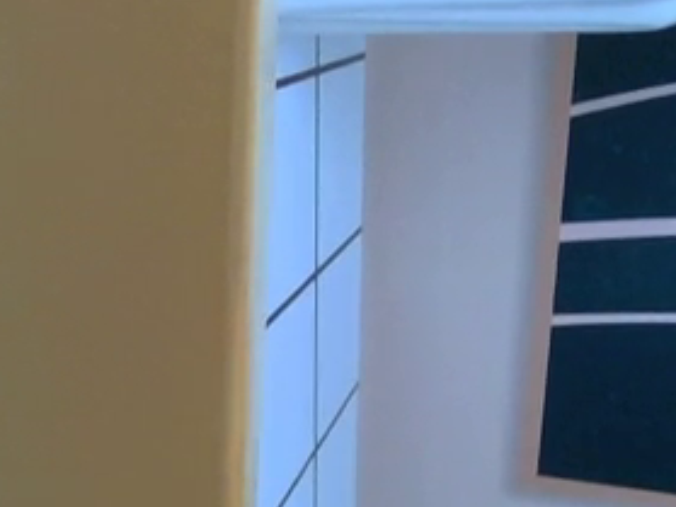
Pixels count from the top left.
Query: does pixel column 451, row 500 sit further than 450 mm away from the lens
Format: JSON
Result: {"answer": true}
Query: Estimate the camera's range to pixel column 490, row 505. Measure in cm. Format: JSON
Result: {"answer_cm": 65.1}
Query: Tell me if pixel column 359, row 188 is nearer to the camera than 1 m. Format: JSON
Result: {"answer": true}
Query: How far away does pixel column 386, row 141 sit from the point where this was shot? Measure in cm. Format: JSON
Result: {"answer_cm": 59.9}
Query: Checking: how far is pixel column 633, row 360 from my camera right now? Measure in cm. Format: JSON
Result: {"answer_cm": 60.6}
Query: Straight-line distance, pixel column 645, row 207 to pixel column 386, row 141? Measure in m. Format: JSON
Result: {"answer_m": 0.154}
